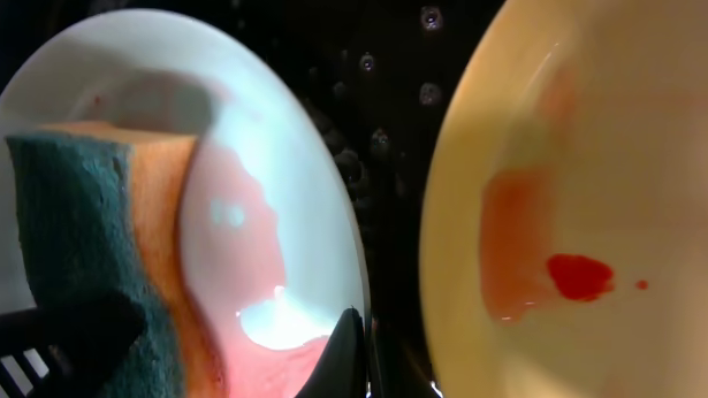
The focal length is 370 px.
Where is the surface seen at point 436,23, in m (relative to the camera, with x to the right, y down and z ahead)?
(0.022, -0.048, 0.101)

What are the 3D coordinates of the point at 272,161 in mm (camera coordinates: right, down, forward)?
(-24, -11, 112)

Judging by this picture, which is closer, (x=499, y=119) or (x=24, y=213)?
(x=499, y=119)

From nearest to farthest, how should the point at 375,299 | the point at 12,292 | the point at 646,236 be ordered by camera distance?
the point at 646,236 → the point at 375,299 → the point at 12,292

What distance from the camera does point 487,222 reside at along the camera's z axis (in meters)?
0.092

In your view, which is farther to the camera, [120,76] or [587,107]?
[120,76]

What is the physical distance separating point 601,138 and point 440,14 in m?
0.051

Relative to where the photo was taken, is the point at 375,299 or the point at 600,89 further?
the point at 375,299

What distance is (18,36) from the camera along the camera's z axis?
160 mm

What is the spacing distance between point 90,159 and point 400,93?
0.303 feet

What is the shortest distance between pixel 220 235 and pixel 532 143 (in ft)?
0.311

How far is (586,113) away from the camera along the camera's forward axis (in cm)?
8.5

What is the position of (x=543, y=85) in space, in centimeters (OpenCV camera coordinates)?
(4.4, -2.6, 8.5)

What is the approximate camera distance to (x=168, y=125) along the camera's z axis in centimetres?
12.4

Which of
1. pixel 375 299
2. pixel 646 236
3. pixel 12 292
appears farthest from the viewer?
pixel 12 292

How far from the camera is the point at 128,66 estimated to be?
0.124 meters

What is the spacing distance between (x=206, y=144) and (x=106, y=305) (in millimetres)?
58

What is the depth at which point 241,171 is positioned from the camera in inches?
4.57

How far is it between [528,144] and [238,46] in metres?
0.084

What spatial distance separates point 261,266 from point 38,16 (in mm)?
151

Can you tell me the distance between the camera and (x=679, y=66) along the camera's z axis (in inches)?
3.04

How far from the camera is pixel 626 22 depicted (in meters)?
0.079

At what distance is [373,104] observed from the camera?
10.8 centimetres
